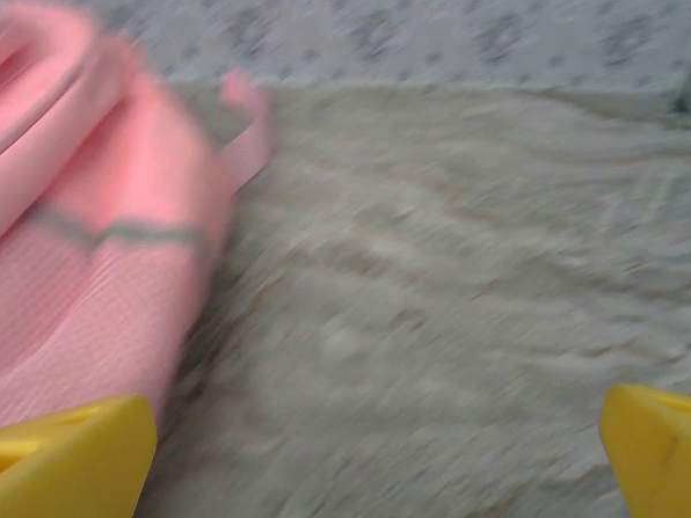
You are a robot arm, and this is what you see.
distance from camera to the student bag at (x=80, y=252) (millimetres)	158
lateral move to align with the student bag at (x=80, y=252) (millimetres; use signs: + is right)	-103
